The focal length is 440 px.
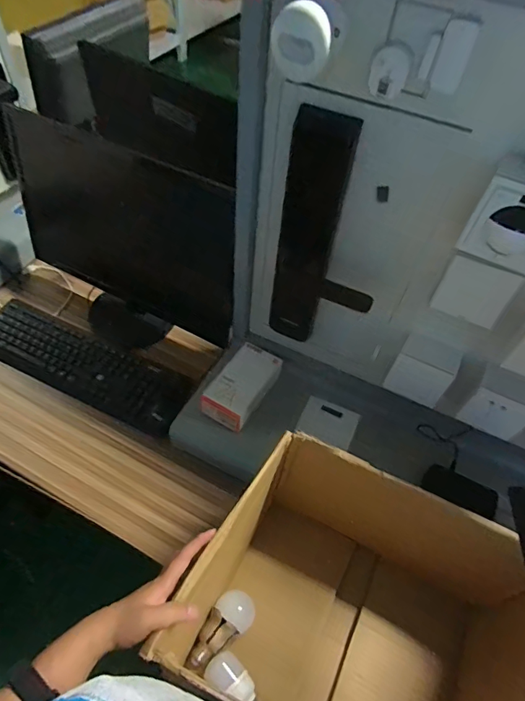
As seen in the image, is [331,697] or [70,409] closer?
[331,697]

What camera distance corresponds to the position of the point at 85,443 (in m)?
0.859

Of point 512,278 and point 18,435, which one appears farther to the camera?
point 18,435

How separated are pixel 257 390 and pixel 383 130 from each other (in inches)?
17.07

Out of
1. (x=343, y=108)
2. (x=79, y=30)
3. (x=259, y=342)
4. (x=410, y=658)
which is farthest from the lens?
(x=79, y=30)

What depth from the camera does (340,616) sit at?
2.084 ft

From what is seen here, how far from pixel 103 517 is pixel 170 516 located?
140 millimetres

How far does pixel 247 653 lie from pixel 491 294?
60.1 centimetres

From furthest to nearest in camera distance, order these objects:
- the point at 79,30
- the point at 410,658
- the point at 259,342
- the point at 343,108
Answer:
the point at 79,30 → the point at 259,342 → the point at 410,658 → the point at 343,108

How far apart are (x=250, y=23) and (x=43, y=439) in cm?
79.7

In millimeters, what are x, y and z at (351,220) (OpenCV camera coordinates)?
(121, -173, 625)

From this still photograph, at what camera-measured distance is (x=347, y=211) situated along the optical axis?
619 millimetres

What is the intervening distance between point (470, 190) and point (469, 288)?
5.14 inches

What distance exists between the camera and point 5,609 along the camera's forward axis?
4.195ft

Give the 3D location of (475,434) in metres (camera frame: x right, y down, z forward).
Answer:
(0.366, 0.148, 0.754)

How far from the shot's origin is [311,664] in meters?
0.585

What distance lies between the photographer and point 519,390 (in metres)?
0.649

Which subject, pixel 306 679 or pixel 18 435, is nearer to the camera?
pixel 306 679

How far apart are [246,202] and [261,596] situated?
60.5cm

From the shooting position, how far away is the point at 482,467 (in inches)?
28.77

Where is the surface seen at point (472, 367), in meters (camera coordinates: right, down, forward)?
(0.313, 0.029, 0.665)

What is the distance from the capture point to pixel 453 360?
677 millimetres

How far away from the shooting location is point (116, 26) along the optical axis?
4.132 feet
